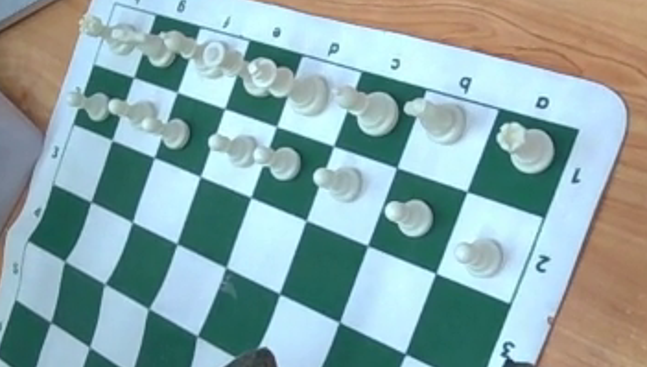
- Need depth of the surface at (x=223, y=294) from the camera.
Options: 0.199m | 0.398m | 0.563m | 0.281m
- 0.398m
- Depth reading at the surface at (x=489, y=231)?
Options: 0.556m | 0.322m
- 0.322m
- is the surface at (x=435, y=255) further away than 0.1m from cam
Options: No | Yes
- Yes
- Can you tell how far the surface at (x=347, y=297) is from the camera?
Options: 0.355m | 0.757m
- 0.355m
